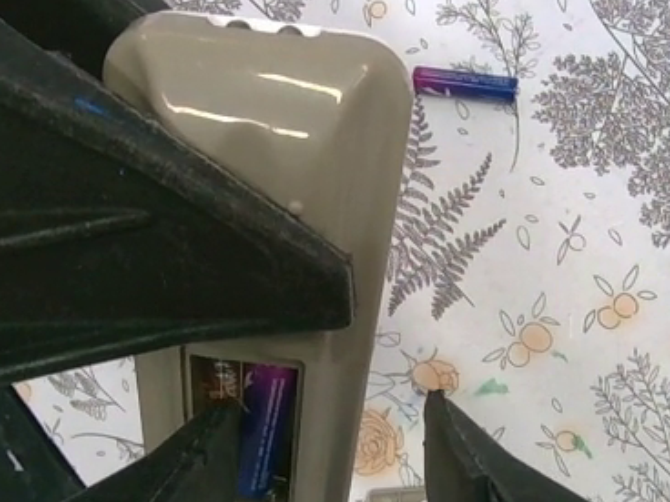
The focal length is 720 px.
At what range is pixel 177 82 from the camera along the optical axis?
10.9 cm

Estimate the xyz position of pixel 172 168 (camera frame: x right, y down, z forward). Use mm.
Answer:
(-23, -11, 103)

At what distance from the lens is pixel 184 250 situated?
4.36 inches

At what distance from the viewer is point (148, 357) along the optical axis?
0.141m

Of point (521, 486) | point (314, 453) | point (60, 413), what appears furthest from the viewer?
point (60, 413)

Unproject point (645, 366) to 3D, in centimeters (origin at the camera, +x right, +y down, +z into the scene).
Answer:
(12.2, 4.5, 27.6)

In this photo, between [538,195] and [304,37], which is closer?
[304,37]

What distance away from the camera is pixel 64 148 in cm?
10.2

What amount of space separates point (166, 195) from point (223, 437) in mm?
45

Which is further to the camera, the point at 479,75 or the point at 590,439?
the point at 479,75

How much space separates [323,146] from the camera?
0.109m

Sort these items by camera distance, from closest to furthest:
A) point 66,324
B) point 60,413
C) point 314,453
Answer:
point 66,324 < point 314,453 < point 60,413

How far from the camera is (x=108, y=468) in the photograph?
1.046 feet

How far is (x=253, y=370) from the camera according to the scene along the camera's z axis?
139 mm

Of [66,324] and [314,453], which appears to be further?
[314,453]

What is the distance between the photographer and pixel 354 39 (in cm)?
11.2

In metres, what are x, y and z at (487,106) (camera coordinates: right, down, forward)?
(0.063, -0.059, 0.304)

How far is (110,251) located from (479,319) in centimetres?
20.6

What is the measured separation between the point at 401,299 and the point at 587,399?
0.085m

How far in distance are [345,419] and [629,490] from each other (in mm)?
179

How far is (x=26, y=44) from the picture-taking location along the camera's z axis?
9.8cm

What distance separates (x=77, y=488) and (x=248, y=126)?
0.274 meters

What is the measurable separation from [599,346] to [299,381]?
0.181 metres
